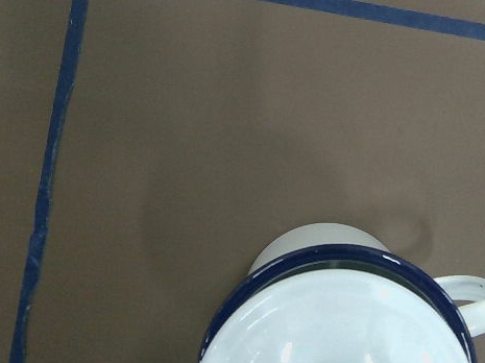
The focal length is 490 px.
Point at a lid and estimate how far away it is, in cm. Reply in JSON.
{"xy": [339, 338], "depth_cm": 15.8}
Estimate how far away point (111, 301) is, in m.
0.287
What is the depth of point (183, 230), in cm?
28.8
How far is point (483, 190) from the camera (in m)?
0.289
